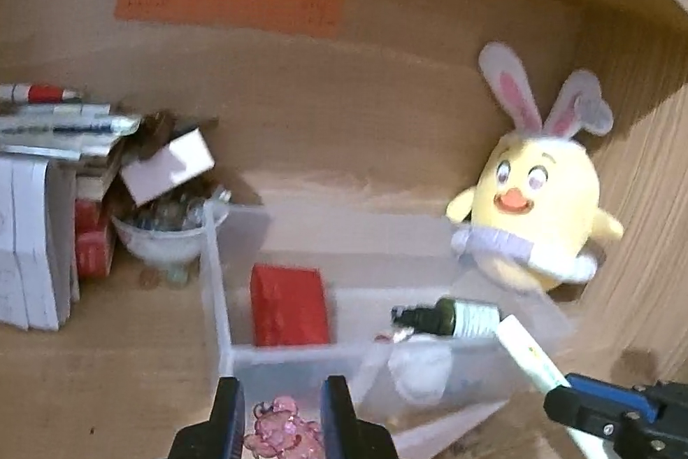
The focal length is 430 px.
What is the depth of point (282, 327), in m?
0.313
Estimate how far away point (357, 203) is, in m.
0.486
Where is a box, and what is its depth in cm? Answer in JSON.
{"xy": [375, 264], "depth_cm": 39.4}
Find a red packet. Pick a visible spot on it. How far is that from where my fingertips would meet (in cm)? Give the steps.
Where the fingertips would meet: at (282, 393), depth ≈ 13.1 cm
Red packet: at (286, 299), depth ≈ 33.0 cm
Ahead = object depth − fingertip depth = 33.0 − 13.1 = 19.9 cm
Right of the fingertips ≈ 0.2 cm
Down from the fingertips ≈ -2.2 cm
Straight-line distance = √(ahead² + right² + down²) = √(19.9² + 0.2² + (-2.2)²) = 20.0 cm
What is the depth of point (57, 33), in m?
0.303
